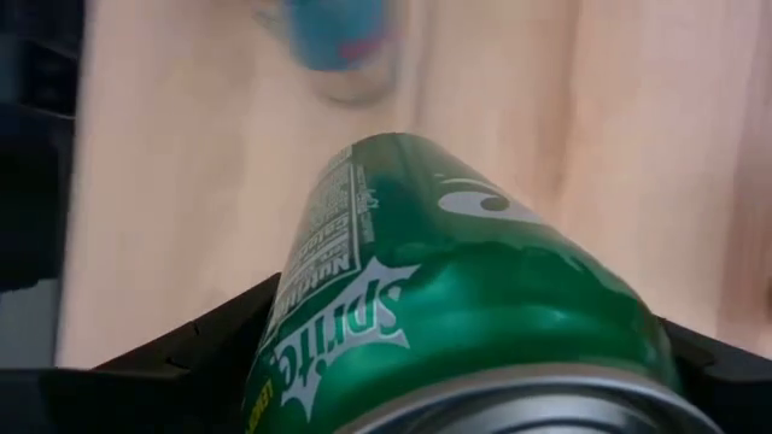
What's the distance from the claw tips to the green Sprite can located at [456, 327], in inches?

It's 2.3 in.

